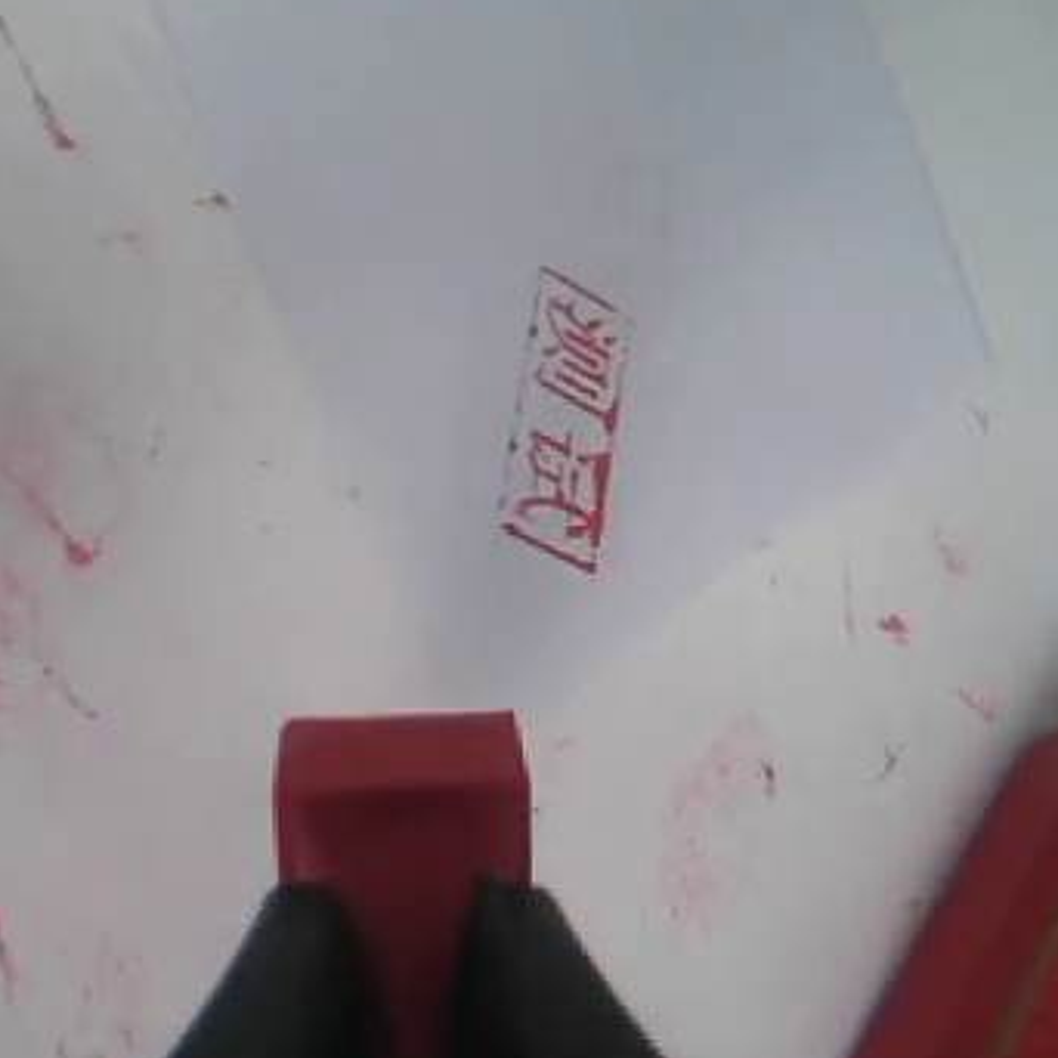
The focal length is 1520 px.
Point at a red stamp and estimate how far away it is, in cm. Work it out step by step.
Position in the image: (564, 409)
Edge pixels: (548, 556), (582, 289)
Apparent size = sqrt((582 - 548)^2 + (556 - 289)^2) = 269 px
Actual size ≈ 4.0 cm
Depth = focal length * actual size / apparent size = 1520 * 4.0 / 269 = 22.6 cm
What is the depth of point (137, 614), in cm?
17.0
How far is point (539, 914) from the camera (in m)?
0.11
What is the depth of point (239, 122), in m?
0.18
